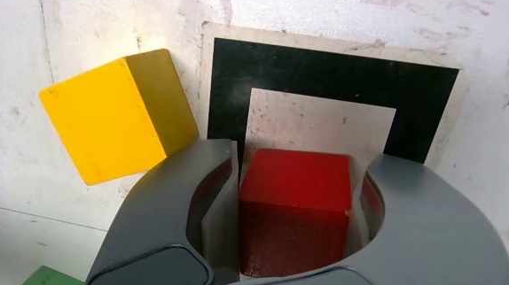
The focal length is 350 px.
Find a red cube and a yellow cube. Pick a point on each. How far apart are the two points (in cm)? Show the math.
Red cube: at (302, 212), depth ≈ 11.4 cm
Yellow cube: at (121, 116), depth ≈ 12.4 cm
Gap across the image ≈ 7.1 cm
Depth gap = 12.4 − 11.4 = 1.0 cm
Distance = √(gap across the image² + depth gap²) = √(7.1² + 1.0²) = 7.2 cm
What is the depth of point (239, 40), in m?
0.143
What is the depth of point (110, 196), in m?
0.190
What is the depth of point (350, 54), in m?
0.137
